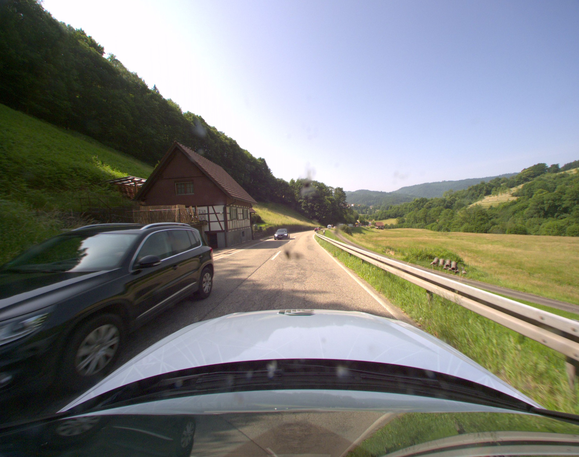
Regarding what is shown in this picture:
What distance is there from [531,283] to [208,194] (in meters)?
46.1

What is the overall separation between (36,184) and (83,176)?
4.43 metres

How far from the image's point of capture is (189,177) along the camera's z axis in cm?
1690

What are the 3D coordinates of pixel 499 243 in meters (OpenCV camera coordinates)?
(73.32, 5.78, 77.12)

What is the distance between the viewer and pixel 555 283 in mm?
32719

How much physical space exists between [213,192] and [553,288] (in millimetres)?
46675

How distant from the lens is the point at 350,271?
765cm

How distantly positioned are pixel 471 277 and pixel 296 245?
29.0 meters

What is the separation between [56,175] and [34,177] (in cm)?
167

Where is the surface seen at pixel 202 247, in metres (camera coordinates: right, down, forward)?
(-2.02, 0.43, 4.79)

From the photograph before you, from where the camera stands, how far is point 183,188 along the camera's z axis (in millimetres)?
17277

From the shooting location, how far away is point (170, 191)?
17615 mm

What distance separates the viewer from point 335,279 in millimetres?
6338

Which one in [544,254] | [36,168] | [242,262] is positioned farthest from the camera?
[544,254]

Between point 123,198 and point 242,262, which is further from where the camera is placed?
point 123,198

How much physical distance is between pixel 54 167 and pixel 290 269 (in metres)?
18.8

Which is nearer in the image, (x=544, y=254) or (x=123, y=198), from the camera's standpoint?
(x=123, y=198)

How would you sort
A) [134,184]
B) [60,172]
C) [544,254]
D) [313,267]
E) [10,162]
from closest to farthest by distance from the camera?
[313,267] → [10,162] → [60,172] → [134,184] → [544,254]

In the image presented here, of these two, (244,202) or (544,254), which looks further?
(544,254)

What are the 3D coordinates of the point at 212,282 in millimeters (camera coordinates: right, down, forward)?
(-1939, 1305, 5205)

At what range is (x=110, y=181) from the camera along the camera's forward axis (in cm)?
1809

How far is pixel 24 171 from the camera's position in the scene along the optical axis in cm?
1277

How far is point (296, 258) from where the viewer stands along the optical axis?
1065 centimetres
